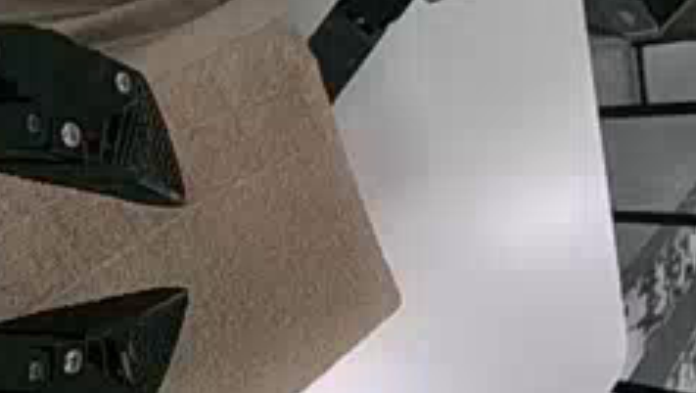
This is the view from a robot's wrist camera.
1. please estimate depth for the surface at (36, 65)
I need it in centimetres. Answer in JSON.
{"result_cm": 14.9}
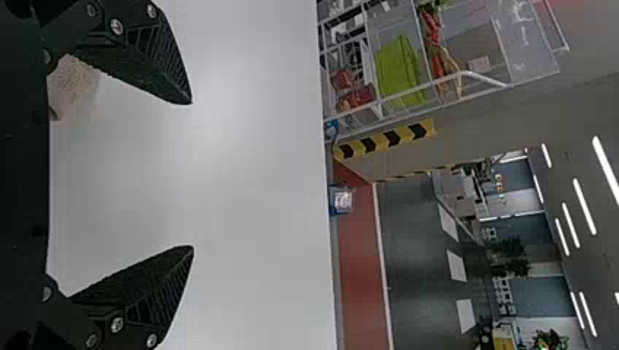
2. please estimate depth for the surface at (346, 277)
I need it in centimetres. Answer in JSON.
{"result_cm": 273.8}
